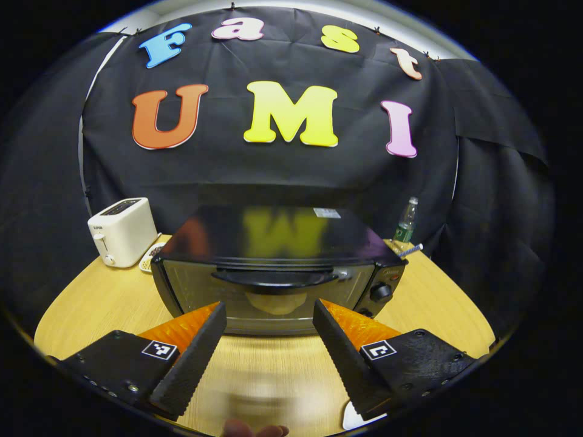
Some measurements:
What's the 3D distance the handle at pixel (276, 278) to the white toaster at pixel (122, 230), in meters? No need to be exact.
0.42 meters.

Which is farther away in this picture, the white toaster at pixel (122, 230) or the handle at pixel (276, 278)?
The white toaster.

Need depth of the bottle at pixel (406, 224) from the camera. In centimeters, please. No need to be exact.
50 centimeters.

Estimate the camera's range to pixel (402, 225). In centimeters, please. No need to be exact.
51 centimeters.

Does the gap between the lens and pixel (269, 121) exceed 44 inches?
No.

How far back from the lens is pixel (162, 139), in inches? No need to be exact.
20 inches.

